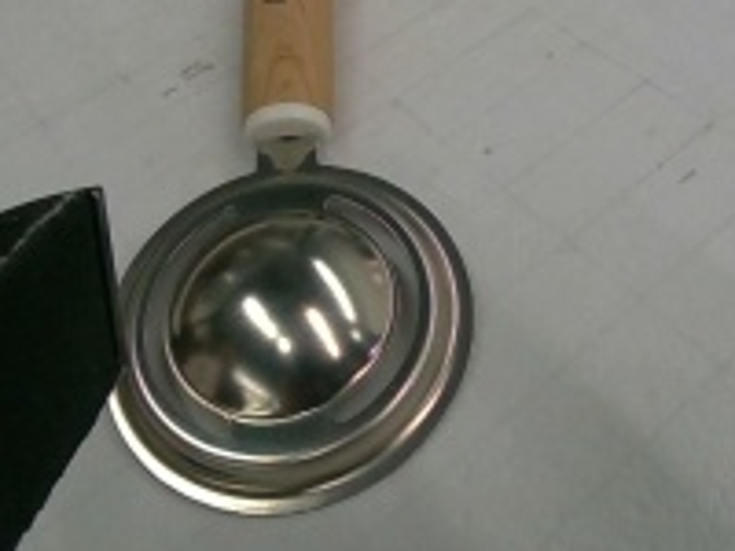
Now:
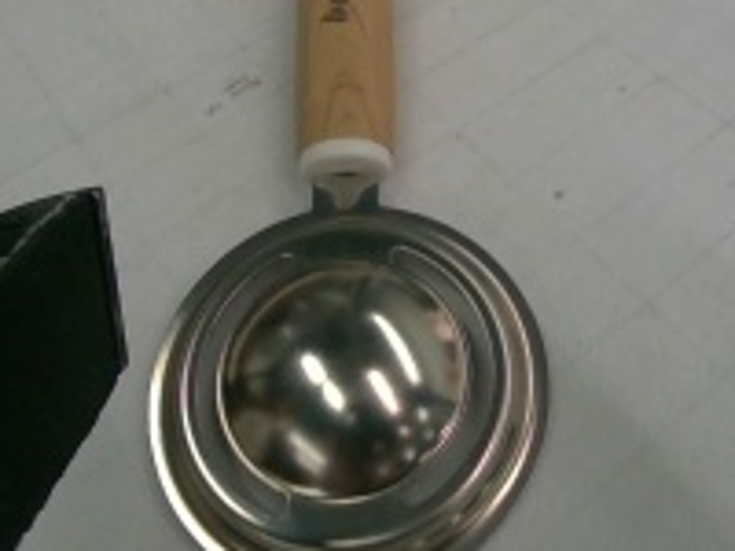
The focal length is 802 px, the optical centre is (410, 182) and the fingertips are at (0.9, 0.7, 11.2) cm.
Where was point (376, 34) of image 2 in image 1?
[315, 13]
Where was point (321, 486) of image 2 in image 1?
[262, 413]
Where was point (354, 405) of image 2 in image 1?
[293, 341]
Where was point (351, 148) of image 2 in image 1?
[290, 112]
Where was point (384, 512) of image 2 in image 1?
[319, 429]
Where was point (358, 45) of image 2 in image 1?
[298, 22]
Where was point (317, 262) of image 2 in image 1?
[259, 214]
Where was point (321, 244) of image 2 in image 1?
[262, 198]
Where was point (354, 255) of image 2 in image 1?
[293, 205]
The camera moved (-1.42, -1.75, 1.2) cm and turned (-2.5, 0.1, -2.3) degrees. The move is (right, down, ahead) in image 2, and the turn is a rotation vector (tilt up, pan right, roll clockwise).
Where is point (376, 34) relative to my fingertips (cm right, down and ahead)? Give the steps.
Match in image 1: (315, 13)
Lens distortion: small
Corrected for the turn = (315, 13) rotated by (2.5, -0.1, 2.3) degrees = (320, -28)
Parallax in y = -28 − 34 = -62 px
Pixels from centre = -28 − 182 = -210 px
Depth = (focal length × move down − pixels from centre × move ahead) / parallax = (802 × (-1.75) − (-210) × 1.2) / (-62) = (-1403.5 − (-252)) / (-62) = -1151.5 / (-62) = 18.6 cm
Right of the camera = (x − centre x) × depth / focal length = (376 − 410) × 18.6 / 802 = -0.8 cm
Down from the camera = (y − centre y) × depth / focal length = (34 − 182) × 18.6 / 802 = -3.4 cm
From the fingertips = (right, down, depth) − fingertips = (-0.8, -3.4, 18.6) − (0.9, 0.7, 11.2) = (-1.7, -4.1, 7.4) cm
Between the fingers? no
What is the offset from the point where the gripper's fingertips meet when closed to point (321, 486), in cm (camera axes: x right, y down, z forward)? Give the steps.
Match in image 1: (262, 413)
Lens distortion: small
Corrected for the turn = (262, 413) rotated by (2.5, -0.1, 2.3) degrees = (254, 370)
Parallax in y = 370 − 486 = -116 px
Pixels from centre = 370 − 182 = 188 px
Depth = (focal length × move down − pixels from centre × move ahead) / parallax = (802 × (-1.75) − 188 × 1.2) / (-116) = (-1403.5 − 225.6) / (-116) = -1629.1 / (-116) = 14.0 cm
Right of the camera = (x − centre x) × depth / focal length = (321 − 410) × 14.0 / 802 = -1.6 cm
Down from the camera = (y − centre y) × depth / focal length = (486 − 182) × 14.0 / 802 = 5.3 cm
From the fingertips = (right, down, depth) − fingertips = (-1.6, 5.3, 14.0) − (0.9, 0.7, 11.2) = (-2.5, 4.6, 2.8) cm
Between the fingers? no
